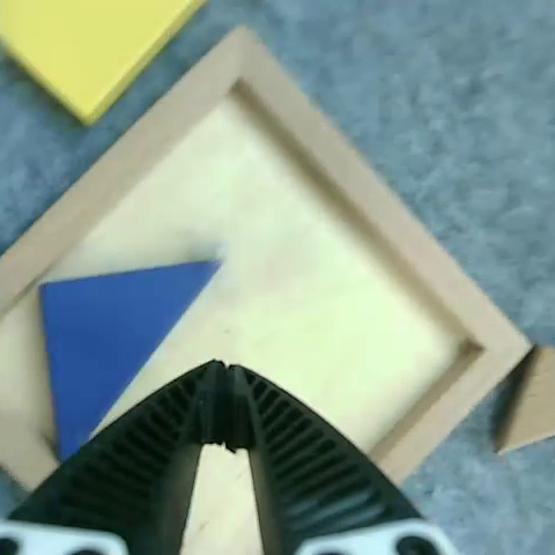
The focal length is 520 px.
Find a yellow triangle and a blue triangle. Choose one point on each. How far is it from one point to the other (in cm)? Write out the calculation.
Yellow triangle: pixel (79, 39), depth ≈ 13.5 cm
Blue triangle: pixel (113, 330), depth ≈ 14.0 cm
Offset across the image ≈ 7.6 cm
Depth offset = 14.0 - 13.5 = 0.5 cm
Straight-line distance = √(offset across the image² + depth offset²) = √(7.6² + 0.5²) = 7.6 cm
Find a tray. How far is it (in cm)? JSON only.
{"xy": [362, 174], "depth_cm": 14.4}
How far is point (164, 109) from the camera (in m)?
0.139
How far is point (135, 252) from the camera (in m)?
0.145
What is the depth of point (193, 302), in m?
0.147
